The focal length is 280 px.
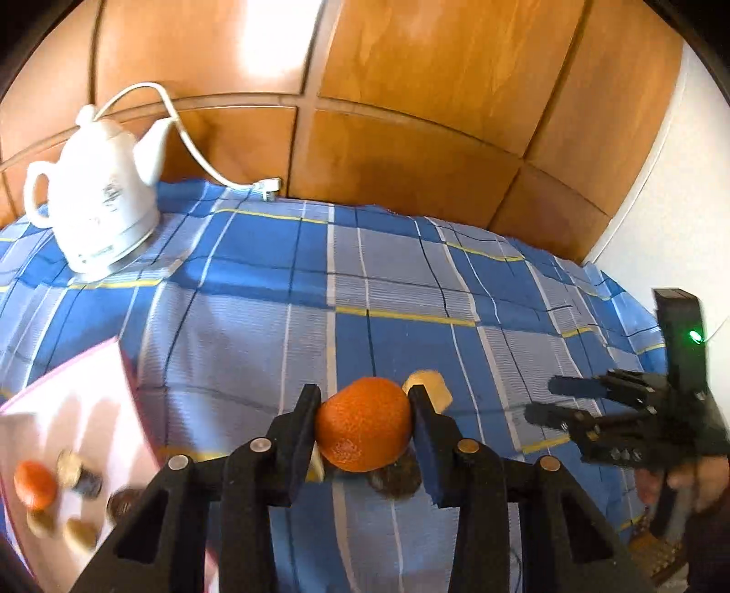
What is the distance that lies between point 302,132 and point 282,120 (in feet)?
0.120

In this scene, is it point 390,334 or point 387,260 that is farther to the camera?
point 387,260

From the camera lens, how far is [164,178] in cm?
34.0

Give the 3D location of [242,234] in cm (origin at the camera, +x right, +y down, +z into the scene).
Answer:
(-14.7, -10.2, 30.9)

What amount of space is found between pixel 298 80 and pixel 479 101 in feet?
0.893

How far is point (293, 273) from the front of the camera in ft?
0.956

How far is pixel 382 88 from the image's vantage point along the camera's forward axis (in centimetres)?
29.7

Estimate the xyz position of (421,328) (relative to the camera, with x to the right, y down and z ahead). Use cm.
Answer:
(6.1, 1.1, 28.9)

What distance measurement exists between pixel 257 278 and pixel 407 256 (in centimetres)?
19.5

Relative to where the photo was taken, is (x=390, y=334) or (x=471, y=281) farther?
(x=471, y=281)

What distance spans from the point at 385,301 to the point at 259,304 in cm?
13.0

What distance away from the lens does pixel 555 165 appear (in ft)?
1.294

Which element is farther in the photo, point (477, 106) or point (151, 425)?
point (477, 106)

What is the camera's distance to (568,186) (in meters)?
0.430

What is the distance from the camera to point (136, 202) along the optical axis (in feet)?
0.710

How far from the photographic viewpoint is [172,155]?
31.4cm

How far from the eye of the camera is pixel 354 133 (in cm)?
35.1
